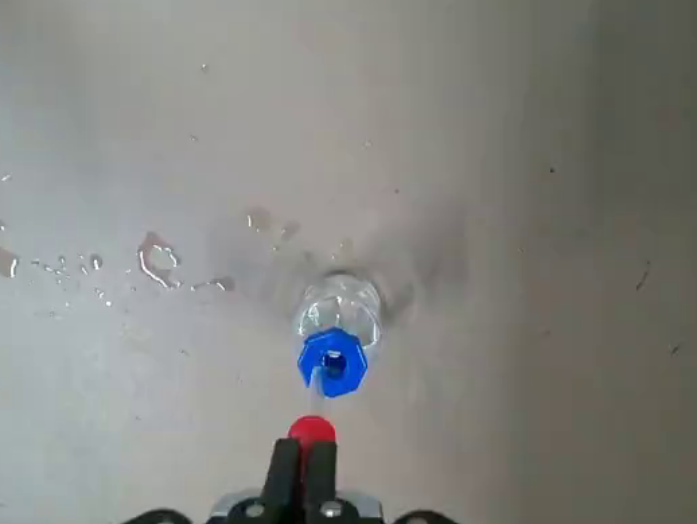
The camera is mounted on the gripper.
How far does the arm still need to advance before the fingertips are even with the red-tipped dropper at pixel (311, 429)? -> 0.7 cm.
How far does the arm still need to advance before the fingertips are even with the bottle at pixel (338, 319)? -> 14.0 cm.
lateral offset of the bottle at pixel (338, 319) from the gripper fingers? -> 0.9 cm right.
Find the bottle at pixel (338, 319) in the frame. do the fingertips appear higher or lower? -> Lower.
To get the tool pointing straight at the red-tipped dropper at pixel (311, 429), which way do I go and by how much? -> 0.1 cm right, then 0.8 cm up.
